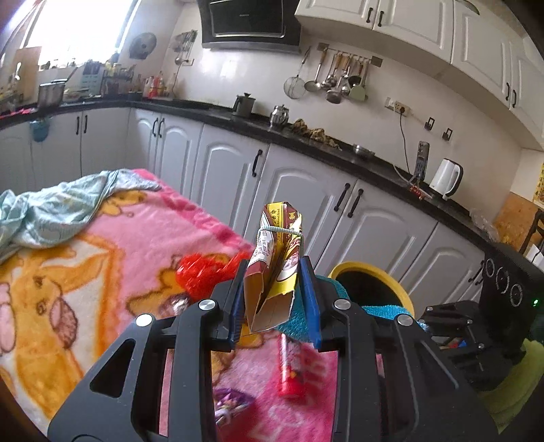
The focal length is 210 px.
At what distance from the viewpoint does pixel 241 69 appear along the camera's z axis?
1321 mm

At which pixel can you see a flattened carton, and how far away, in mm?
(275, 269), 104 mm

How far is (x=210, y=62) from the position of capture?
1394mm

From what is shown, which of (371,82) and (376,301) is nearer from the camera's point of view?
(376,301)

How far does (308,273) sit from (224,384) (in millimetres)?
197

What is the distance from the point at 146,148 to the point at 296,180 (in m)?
1.089

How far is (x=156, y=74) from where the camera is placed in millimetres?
1548

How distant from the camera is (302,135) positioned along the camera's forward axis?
3.680 ft

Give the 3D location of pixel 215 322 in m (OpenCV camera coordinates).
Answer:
(-0.022, 0.041, 0.071)

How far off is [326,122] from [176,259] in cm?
124.1

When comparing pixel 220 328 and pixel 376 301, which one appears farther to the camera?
pixel 376 301

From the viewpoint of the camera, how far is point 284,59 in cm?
116.9

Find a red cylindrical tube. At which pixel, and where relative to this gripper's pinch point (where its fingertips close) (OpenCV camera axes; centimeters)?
(291,367), offset (2.2, 14.1, 6.5)

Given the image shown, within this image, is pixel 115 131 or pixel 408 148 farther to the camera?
pixel 115 131

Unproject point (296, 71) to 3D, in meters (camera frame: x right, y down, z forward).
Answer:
(0.165, -0.985, 1.172)

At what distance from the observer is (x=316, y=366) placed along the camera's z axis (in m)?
0.226

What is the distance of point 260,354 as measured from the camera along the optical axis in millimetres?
228

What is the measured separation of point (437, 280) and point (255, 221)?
37.11 inches

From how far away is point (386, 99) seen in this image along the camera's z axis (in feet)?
3.325
